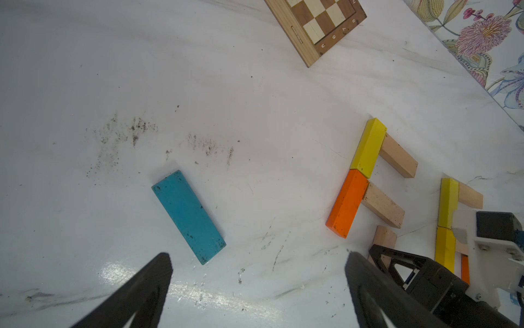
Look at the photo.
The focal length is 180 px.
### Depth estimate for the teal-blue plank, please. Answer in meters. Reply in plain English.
The photo places the teal-blue plank at a depth of 0.18 metres.

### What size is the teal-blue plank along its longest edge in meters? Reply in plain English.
Taking its longest dimension, the teal-blue plank measures about 0.09 metres.

